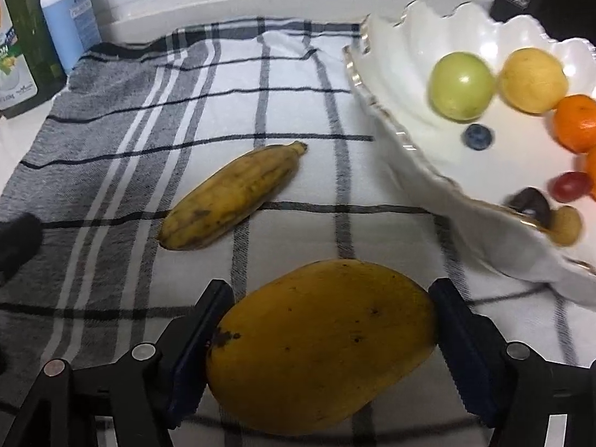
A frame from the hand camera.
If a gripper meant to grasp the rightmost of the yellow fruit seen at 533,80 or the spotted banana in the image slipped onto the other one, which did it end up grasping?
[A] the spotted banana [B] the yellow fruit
A

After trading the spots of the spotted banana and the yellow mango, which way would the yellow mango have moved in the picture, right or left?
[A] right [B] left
B

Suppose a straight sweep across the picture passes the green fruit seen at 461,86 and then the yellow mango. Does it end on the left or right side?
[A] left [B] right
A

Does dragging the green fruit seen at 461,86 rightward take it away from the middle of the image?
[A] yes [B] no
A

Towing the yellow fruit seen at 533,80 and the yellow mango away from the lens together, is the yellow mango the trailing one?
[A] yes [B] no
A

